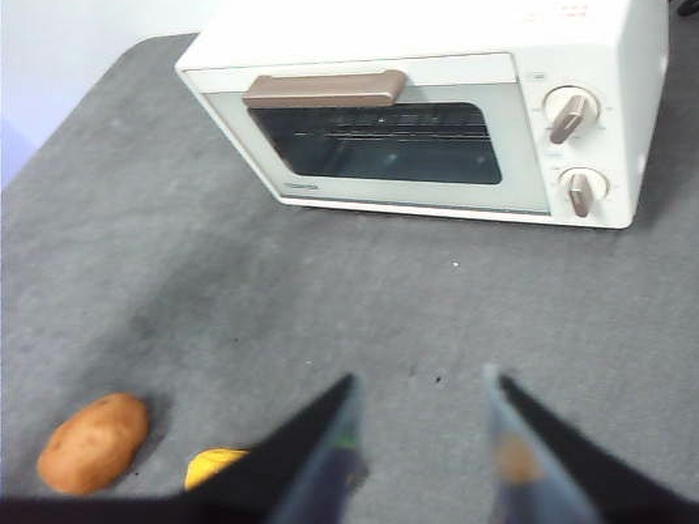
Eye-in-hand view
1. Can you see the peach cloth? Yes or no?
no
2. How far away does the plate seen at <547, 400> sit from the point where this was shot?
This image doesn't seem to have a plate in it.
